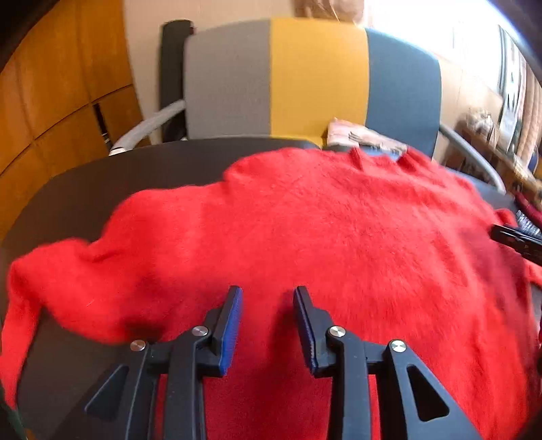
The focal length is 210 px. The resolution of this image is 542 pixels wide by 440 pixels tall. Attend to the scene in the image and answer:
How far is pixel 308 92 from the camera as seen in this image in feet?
2.10

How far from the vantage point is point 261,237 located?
0.459 feet

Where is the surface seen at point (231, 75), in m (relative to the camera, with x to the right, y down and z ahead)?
(-0.142, -0.621, 0.636)

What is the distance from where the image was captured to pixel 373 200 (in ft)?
0.55

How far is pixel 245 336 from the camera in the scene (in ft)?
0.33

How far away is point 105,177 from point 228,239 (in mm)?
299

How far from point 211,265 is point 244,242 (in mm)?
27

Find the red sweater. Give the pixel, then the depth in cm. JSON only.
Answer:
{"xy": [338, 237], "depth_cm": 14.0}

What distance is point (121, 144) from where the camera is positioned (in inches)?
17.03

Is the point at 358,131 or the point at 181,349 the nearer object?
the point at 181,349

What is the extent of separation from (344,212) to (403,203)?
7.3cm

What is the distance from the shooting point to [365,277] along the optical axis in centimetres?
11.7

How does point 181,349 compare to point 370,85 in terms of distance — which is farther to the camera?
point 370,85

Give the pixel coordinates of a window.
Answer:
(440, 30)

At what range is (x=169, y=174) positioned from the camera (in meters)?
0.24

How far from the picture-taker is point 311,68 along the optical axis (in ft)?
1.89

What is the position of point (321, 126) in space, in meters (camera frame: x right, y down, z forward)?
(0.210, -0.417, 0.714)

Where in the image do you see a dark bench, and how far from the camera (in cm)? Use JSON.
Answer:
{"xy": [101, 189], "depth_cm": 24.3}

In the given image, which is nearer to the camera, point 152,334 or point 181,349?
point 181,349

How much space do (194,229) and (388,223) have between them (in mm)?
152
